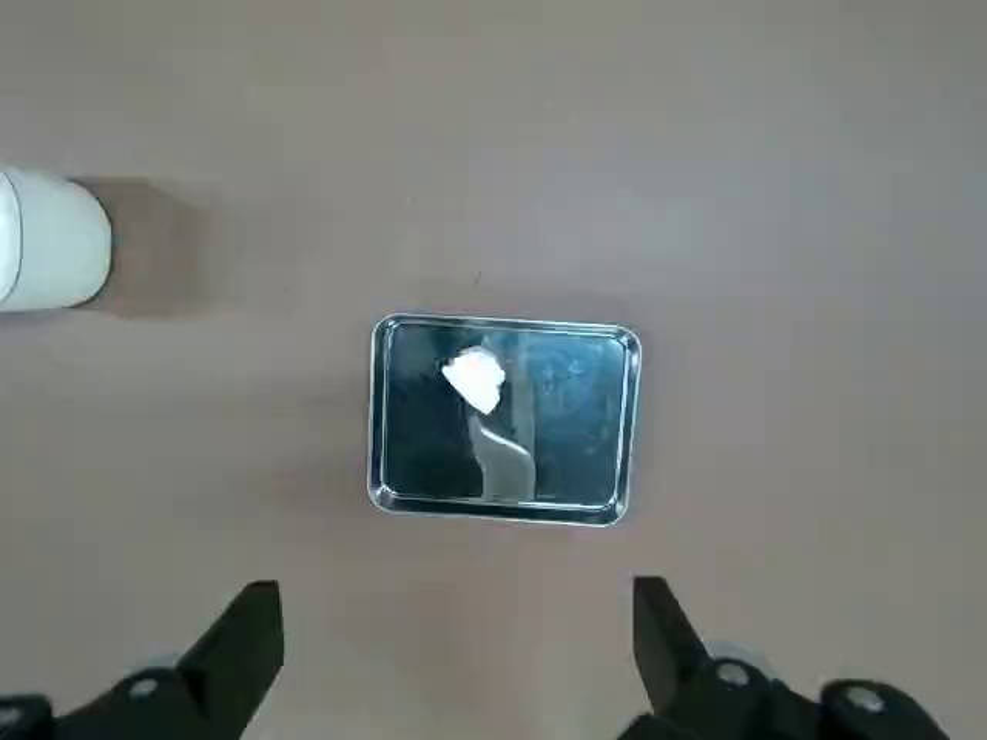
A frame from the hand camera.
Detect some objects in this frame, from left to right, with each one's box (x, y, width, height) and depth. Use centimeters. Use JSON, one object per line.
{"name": "white cylindrical container", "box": [0, 168, 111, 143], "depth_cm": 51.7}
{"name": "silver metal tray", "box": [369, 314, 271, 212], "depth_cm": 60.6}
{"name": "crumpled white paper", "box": [441, 345, 65, 70], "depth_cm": 58.7}

